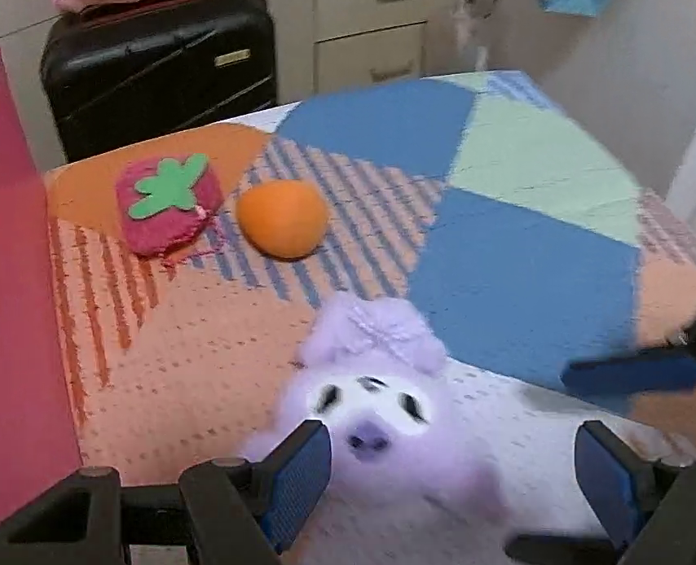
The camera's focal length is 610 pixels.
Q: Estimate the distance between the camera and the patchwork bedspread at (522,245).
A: 335mm
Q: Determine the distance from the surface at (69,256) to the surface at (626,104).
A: 858mm
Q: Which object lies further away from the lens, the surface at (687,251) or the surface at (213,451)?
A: the surface at (687,251)
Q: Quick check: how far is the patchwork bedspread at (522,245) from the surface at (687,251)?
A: 113mm
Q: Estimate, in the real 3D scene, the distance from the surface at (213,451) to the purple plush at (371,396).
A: 78mm
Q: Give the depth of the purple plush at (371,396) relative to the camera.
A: 229mm
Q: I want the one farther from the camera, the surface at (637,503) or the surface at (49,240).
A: the surface at (49,240)
